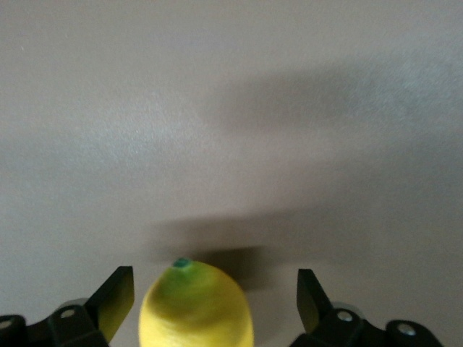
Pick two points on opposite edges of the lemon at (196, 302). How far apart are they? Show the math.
Actual size ≈ 5.1 cm
Edges: (142, 302), (247, 302)
Size in pixels = 247 - 142 = 105 px
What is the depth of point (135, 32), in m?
0.156
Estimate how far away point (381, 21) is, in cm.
14.8
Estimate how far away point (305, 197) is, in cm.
16.8
